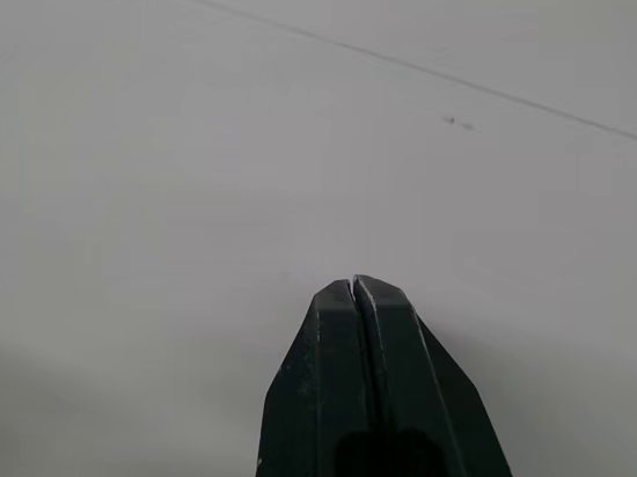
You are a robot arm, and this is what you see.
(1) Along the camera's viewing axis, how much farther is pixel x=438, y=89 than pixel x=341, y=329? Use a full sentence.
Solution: The front-to-back separation from pixel x=341, y=329 back to pixel x=438, y=89 is 12.7 centimetres.
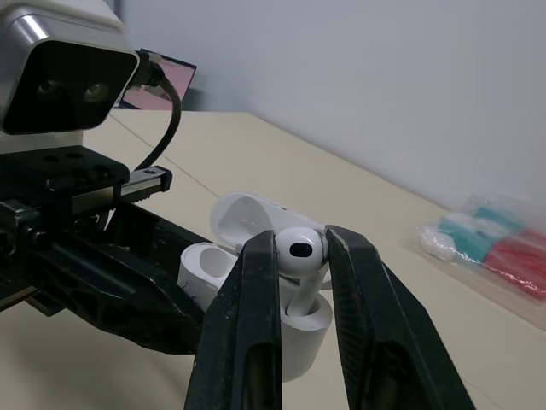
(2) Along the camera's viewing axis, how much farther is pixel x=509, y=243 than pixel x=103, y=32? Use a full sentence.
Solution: The front-to-back separation from pixel x=103, y=32 back to pixel x=509, y=243 is 38.9 centimetres.
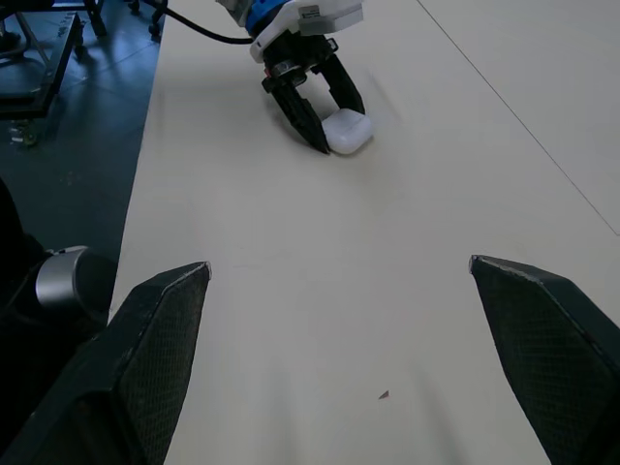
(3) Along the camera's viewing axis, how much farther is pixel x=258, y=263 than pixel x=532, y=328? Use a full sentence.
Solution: The front-to-back separation from pixel x=532, y=328 back to pixel x=258, y=263 is 19.5 centimetres.
